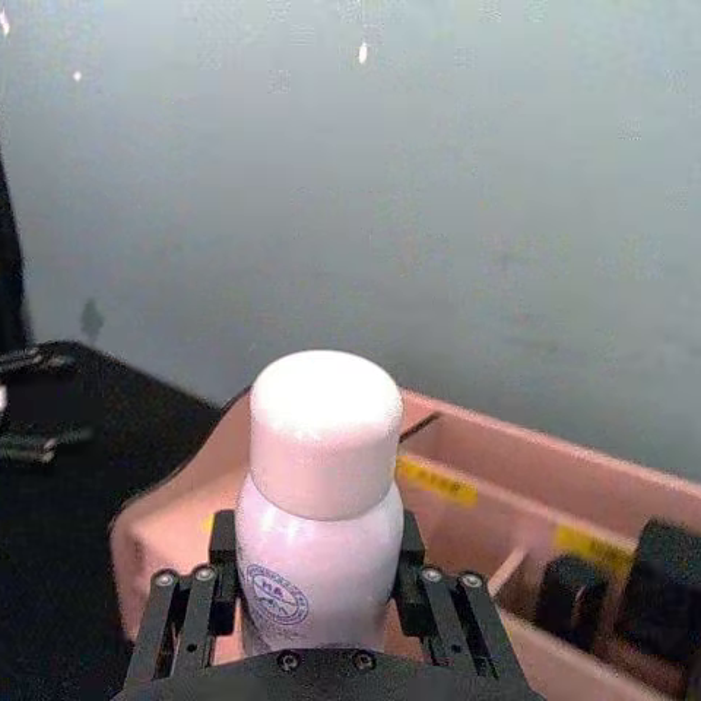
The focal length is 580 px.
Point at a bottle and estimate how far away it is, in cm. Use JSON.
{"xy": [317, 511], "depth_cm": 12.0}
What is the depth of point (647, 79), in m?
0.321
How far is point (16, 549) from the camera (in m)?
0.448
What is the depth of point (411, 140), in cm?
43.0
